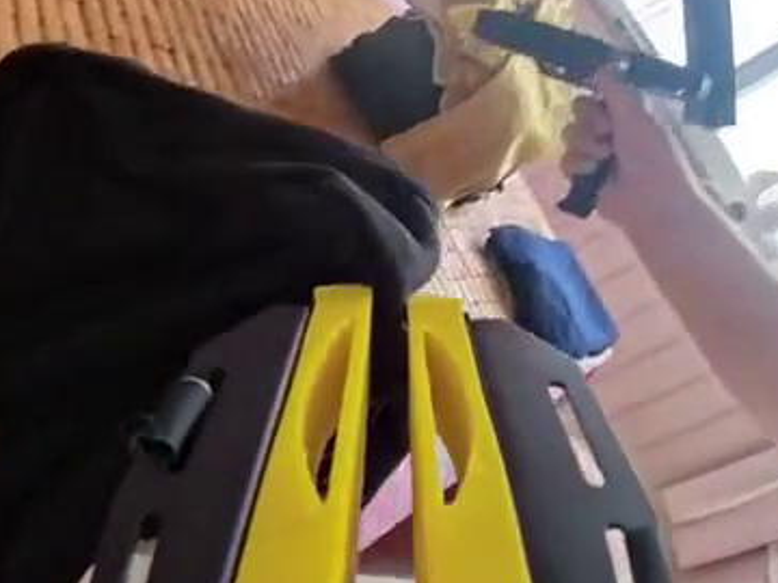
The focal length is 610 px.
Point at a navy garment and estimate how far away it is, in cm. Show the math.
Pixel: (550, 288)
Endpoints: (510, 225), (585, 356)
Span in pixels = √((585 − 510)² + (356 − 225)²) = 151 px
Actual span ≈ 23.4 cm
Depth = focal length × actual span / span in pixels = 610 × 23.4 / 151 = 94.5 cm
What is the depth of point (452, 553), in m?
0.07
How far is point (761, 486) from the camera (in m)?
1.46
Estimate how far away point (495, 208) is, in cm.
106.4
